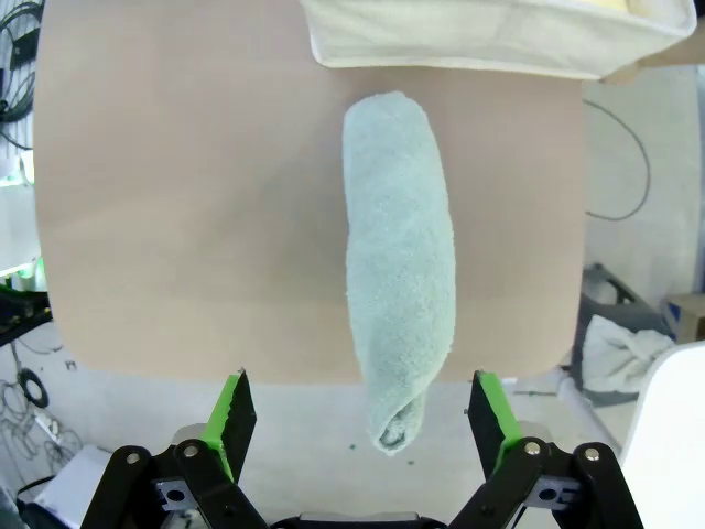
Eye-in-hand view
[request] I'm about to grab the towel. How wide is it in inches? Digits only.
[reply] 2.6
